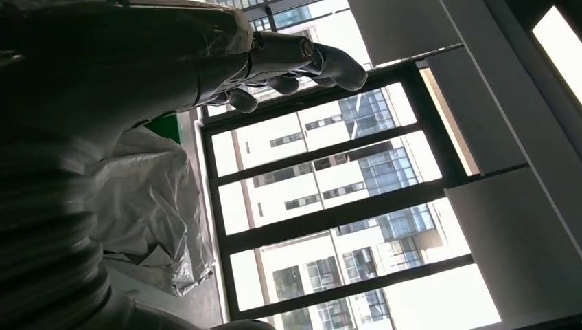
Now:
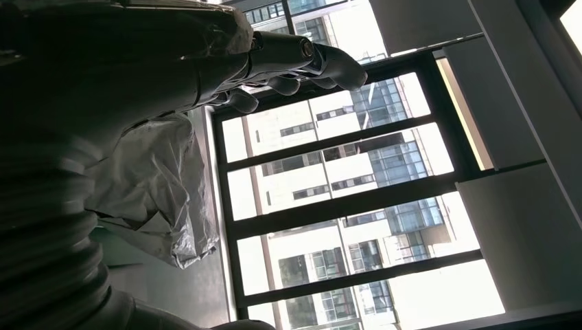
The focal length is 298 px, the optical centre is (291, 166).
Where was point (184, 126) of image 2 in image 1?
[179, 156]
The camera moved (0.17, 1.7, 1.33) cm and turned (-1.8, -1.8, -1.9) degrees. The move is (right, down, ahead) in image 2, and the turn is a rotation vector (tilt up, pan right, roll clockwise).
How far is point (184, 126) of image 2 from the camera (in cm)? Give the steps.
In image 1: (179, 156)
Lens distortion: small
With the camera's turn undone = (179, 156) rotated by (1.8, 1.8, 1.9) degrees = (190, 143)
Parallax in y = 143 - 126 = 17 px
Pixels from centre = 143 - 166 = -23 px
Depth = (focal length * move down - pixels from centre * move ahead) / parallax = (298 * 1.7 - (-23) * 1.33) / 17 = (506.6 - (-30.59)) / 17 = 537.19 / 17 = 31.6 cm
